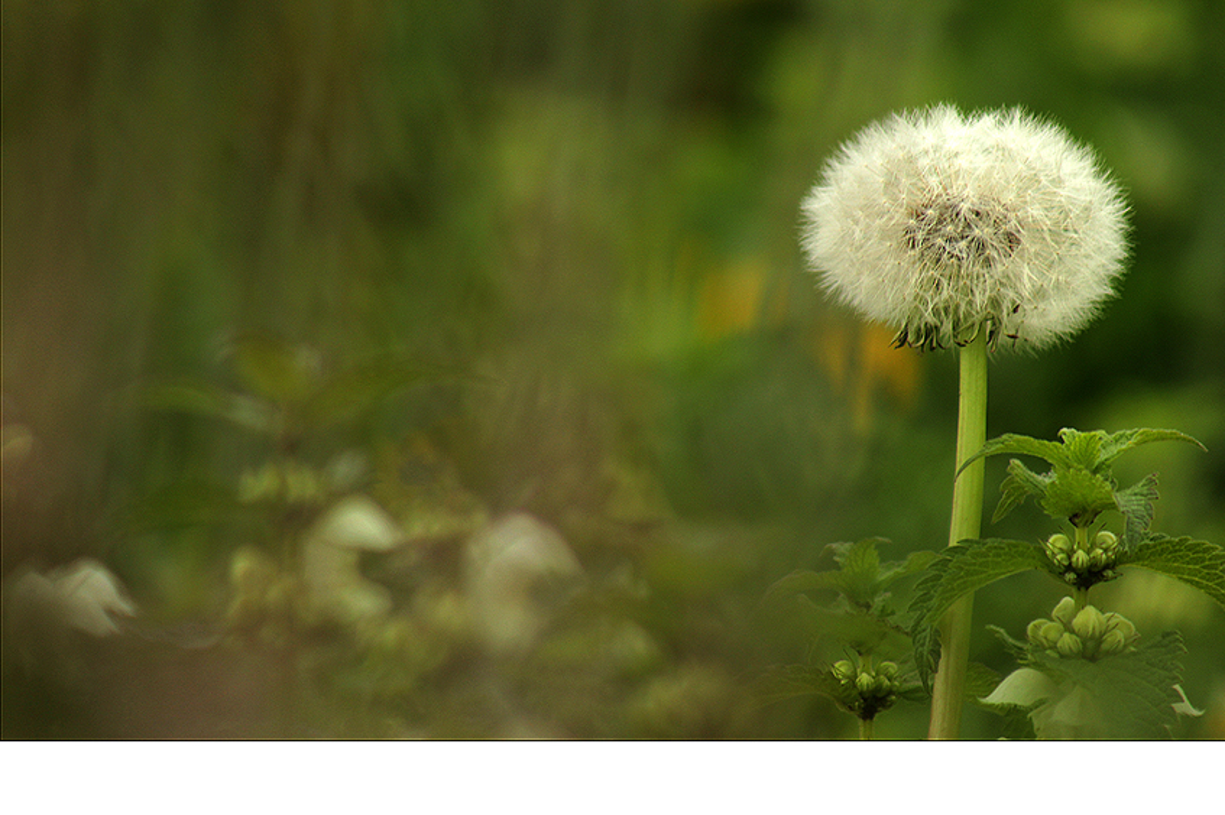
### How much further from the lens than the dandelion seed @ x=968, y=227 is the point at x=90, y=272 (cm)? Reply in plain English.
It's 5.8 cm farther away.

### Is the point at x=1078, y=662 at a shallower depth than the point at x=900, y=15?
Yep.

### Please tell me the depth of the green stem @ x=963, y=532 as seen from the camera. In cm, please. Reply in plain English.
It's 22.9 cm away.

### Need depth of the point at x=243, y=227 from the camera. In cm, please. Reply in plain English.
Roughly 29.5 cm.

### What's the distance between the green stem @ x=963, y=532 and the dandelion seed @ x=968, y=227 (cm)? Reply in plain English.
It comes to 4.5 cm.

